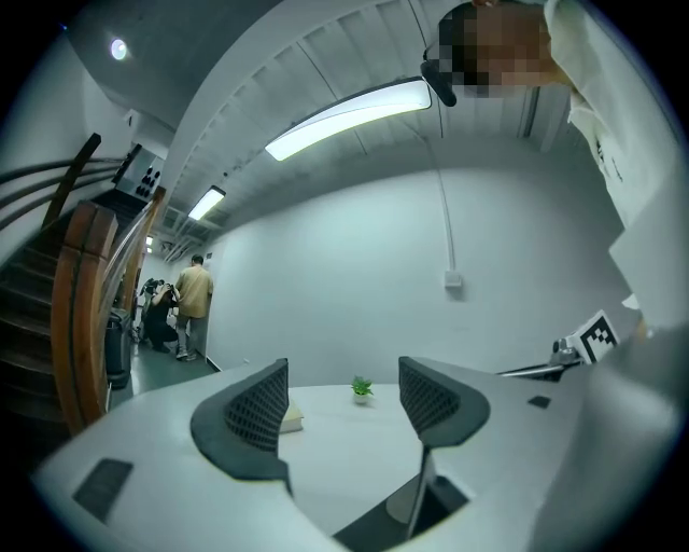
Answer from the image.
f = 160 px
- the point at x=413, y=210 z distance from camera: 103 centimeters
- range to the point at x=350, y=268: 116 centimeters
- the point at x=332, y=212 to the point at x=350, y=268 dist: 57 centimeters
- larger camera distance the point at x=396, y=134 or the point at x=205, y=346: The point at x=205, y=346
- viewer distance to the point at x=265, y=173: 165 centimeters
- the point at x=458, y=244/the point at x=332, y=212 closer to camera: The point at x=458, y=244
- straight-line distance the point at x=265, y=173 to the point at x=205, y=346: 278 centimeters
